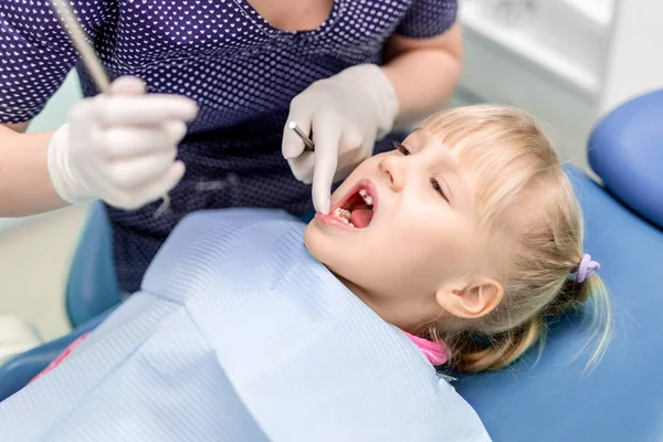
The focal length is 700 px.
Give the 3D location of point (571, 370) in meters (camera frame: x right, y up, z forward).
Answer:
(0.32, -0.20, 0.91)

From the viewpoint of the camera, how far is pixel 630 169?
1029 millimetres

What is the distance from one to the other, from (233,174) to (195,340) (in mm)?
345

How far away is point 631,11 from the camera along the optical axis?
1.35 metres

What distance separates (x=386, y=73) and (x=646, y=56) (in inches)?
24.9

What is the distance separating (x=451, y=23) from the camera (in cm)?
113

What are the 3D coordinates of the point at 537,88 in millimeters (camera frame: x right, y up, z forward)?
(512, 328, 1728)

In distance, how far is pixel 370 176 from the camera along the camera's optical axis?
900 mm

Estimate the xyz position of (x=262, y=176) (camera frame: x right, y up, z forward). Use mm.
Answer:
(-111, 72, 1119)

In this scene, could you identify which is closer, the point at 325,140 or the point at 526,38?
the point at 325,140

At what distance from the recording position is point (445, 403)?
0.86 m

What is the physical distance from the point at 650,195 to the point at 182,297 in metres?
0.68

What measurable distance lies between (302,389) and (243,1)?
473 mm

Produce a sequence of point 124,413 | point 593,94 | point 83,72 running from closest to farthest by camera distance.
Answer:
point 124,413 → point 83,72 → point 593,94

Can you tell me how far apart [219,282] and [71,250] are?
831 mm

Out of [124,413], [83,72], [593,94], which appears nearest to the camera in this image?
[124,413]

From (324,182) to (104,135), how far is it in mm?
312

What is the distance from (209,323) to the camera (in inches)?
33.1

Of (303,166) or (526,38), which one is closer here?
(303,166)

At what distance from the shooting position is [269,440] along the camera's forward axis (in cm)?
80

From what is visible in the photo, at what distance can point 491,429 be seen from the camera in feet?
2.96

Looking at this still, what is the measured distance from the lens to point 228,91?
96 cm

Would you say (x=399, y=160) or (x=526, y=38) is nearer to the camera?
(x=399, y=160)
